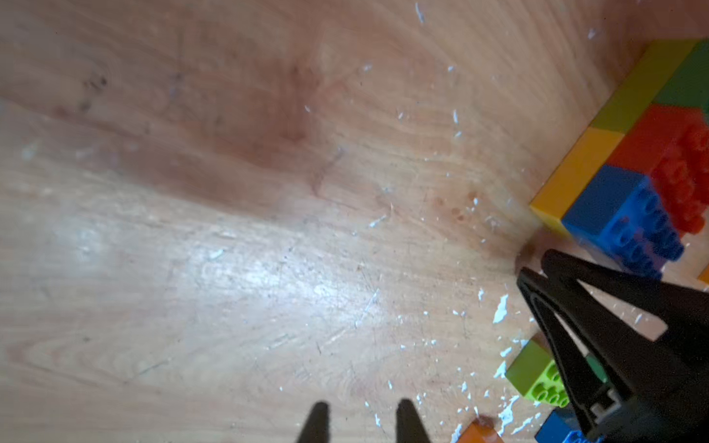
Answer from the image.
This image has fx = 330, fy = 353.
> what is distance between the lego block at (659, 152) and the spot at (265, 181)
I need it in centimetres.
16.4 cm.
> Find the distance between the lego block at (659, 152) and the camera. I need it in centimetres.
13.8 cm.
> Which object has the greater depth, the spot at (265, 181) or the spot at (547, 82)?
The spot at (547, 82).
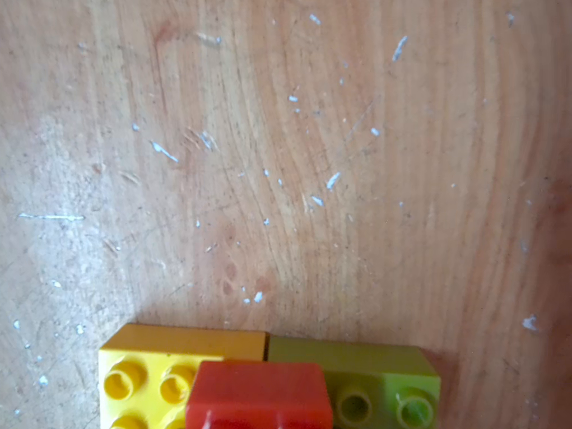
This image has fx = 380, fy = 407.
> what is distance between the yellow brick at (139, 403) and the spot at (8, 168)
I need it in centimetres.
8.2 cm.
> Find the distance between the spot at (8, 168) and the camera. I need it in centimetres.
11.8 cm.
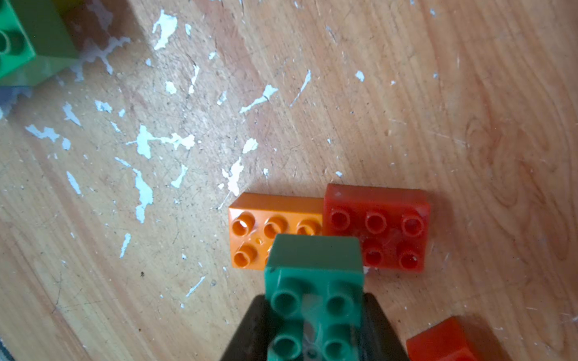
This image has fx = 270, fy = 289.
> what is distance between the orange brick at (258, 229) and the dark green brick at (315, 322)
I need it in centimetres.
6.2 cm.
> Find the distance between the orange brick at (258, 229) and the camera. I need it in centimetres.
14.2 cm.
